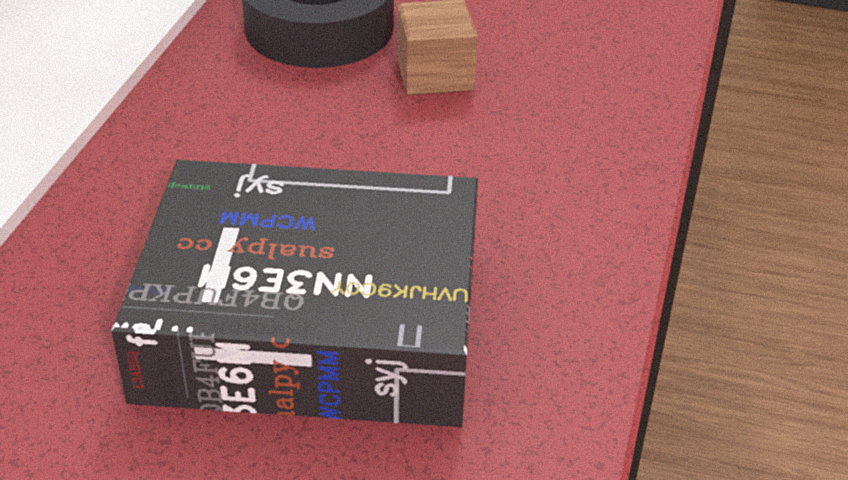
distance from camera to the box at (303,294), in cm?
About 31.9 cm
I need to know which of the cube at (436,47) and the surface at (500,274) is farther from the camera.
The cube at (436,47)
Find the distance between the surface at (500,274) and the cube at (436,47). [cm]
About 9.9 cm
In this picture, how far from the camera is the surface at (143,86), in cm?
About 44.2 cm
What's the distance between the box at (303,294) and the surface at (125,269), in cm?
About 7.6 cm
